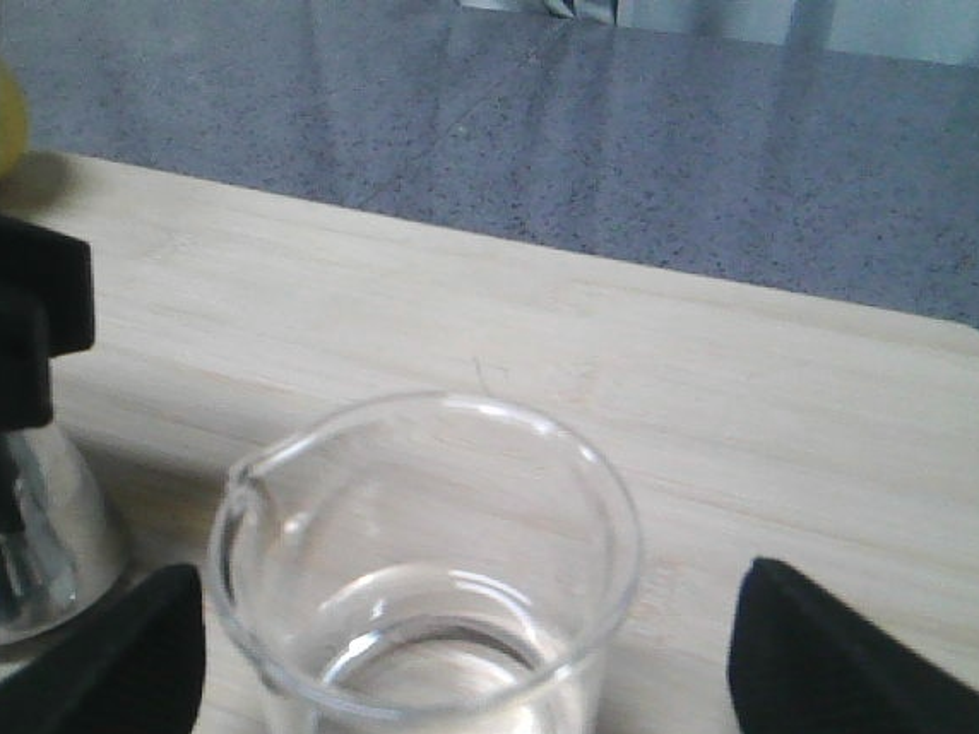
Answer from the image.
Measured against the claw, the yellow lemon lies left.
In image space, the end effector points at the yellow lemon after moving up.
Counting only the direction the gripper points, the yellow lemon is ahead of the jaw tips by 7.6 in.
